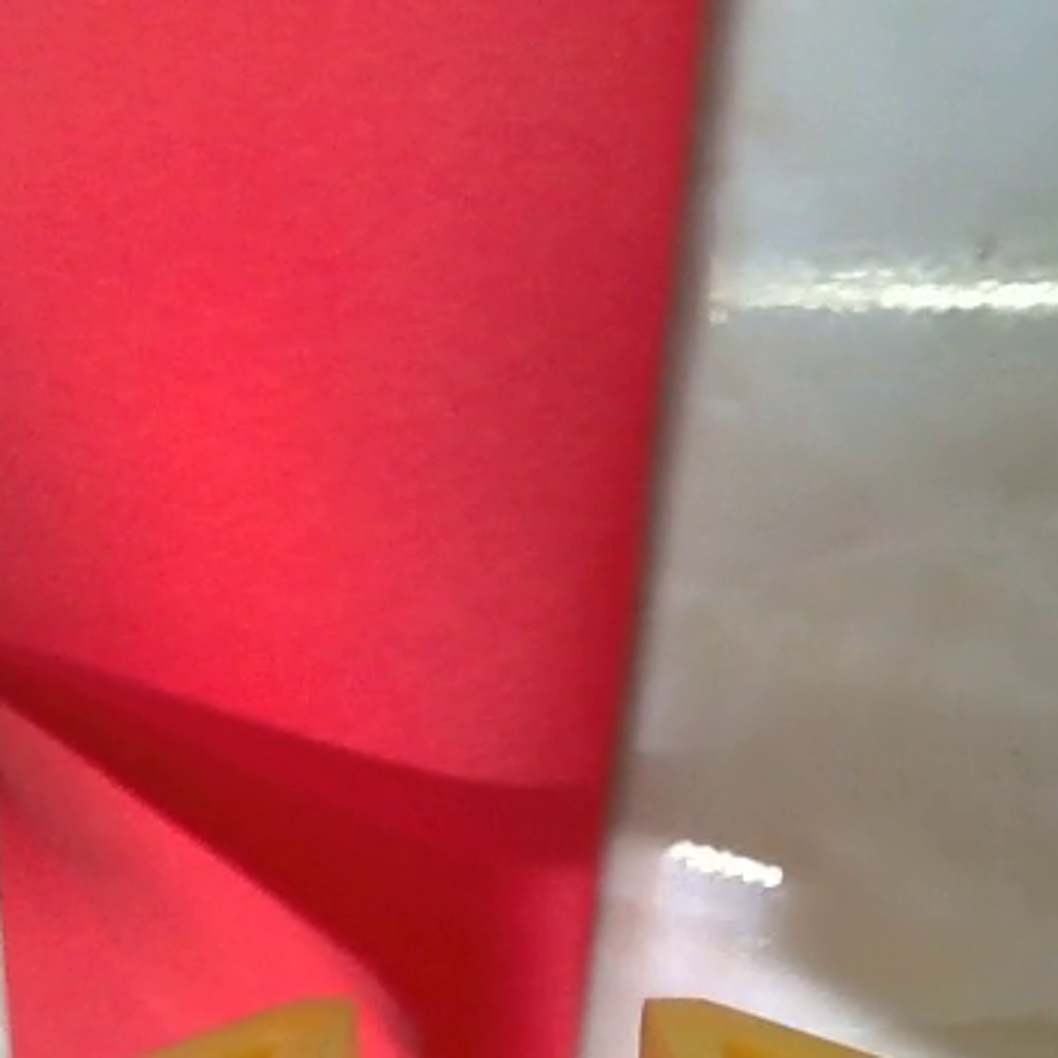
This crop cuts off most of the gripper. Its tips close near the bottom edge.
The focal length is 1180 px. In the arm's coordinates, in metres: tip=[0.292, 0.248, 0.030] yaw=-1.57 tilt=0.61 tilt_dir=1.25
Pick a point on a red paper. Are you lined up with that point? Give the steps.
Red paper: at (271, 190)
Spot straight below the gripper: (621, 940)
Error right in the picture ≈ -0.036 m
Error up in the picture ≈ 0.067 m
Picture right, in the arm's axes = (cos(yaw), sin(yaw)) = (cos(-1.57), sin(-1.57)) = (0.001, -1.000)
Picture up, in the arm's axes = (-sin(yaw), cos(yaw)) = (1.000, 0.001)
Move = error right × picture right + error up × picture up = -0.036 × (0.001, -1.000) + 0.067 × (1.000, 0.001) = (0.067, 0.036) m
New position = tip + move = (0.292, 0.248) + (0.067, 0.036) = (0.359, 0.284) m
Length of the move = √(0.067² + 0.036²) = 0.076 m
Lined up (within 0.02 m)? 0.076 ≥ 0.02, so no
